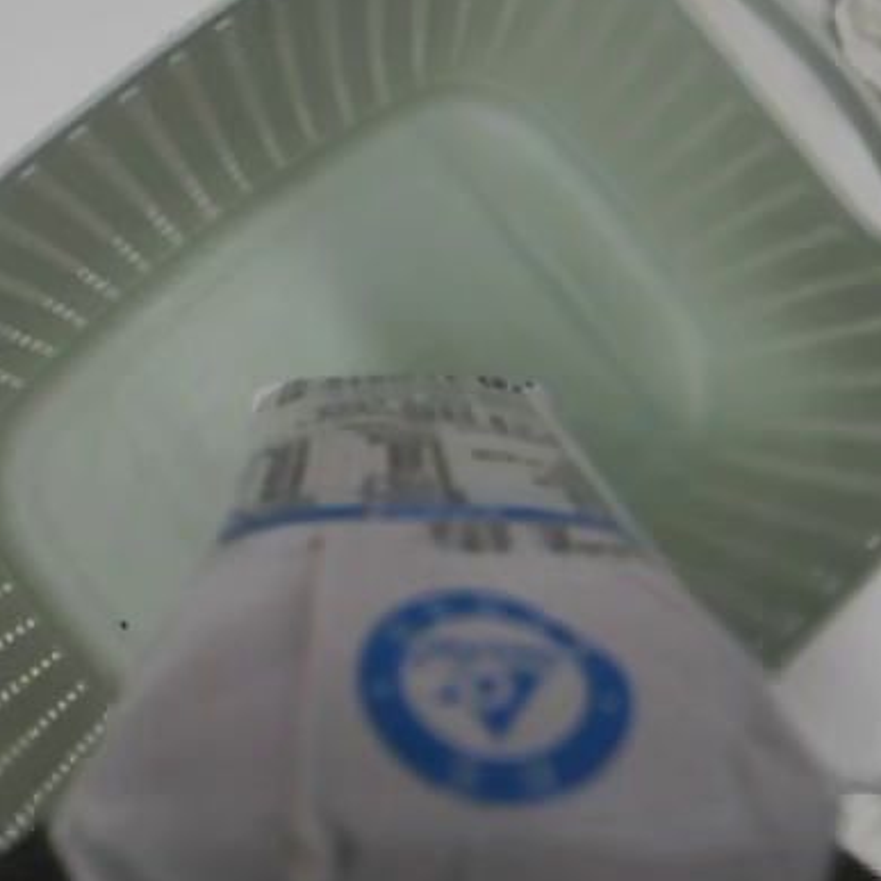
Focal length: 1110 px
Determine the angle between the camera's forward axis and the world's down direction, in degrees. About 5 deg.
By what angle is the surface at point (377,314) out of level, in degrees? About 1 deg.
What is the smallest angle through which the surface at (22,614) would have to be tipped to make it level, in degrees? About 80 deg.
